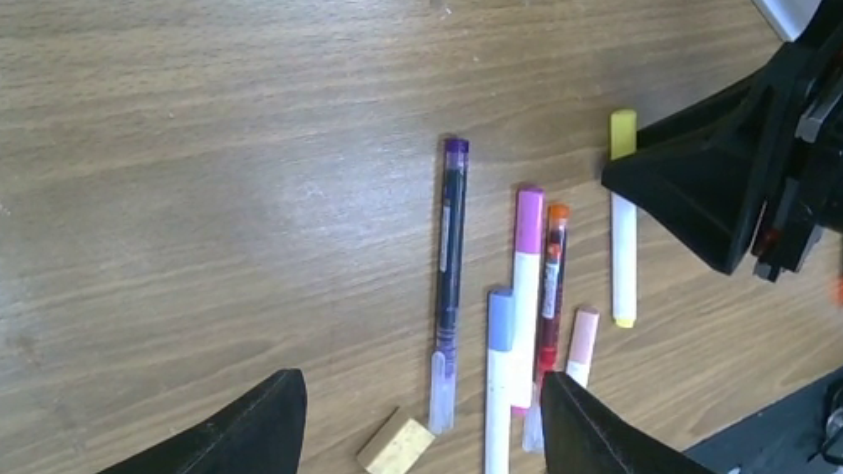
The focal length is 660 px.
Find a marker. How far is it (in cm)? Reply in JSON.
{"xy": [454, 190], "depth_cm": 28.4}
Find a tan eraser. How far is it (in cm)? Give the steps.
Pixel: (398, 444)
Edges: (378, 433), (412, 463)
Apparent size = √((412 − 378)² + (463 − 433)²) = 45 px
True size ≈ 2.3 cm
Depth = focal length × true size ÷ apparent size = 660 × 2.3 ÷ 45 = 33.7 cm
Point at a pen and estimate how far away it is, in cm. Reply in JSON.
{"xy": [529, 204], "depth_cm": 30.9}
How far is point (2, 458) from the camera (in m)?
0.231
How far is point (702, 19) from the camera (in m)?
0.339
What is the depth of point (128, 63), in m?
0.210
